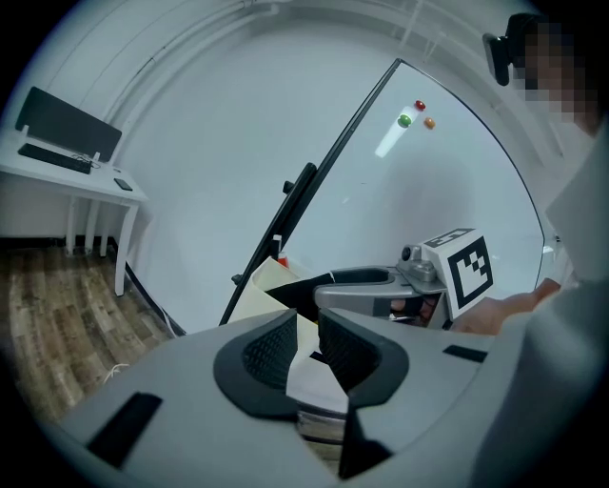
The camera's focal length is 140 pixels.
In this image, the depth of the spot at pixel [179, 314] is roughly 275 mm.
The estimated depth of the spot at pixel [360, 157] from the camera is 249 mm.
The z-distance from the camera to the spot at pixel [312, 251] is 258 mm.
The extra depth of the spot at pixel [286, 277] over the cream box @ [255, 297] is 52 mm.
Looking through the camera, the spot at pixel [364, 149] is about 248 mm away.
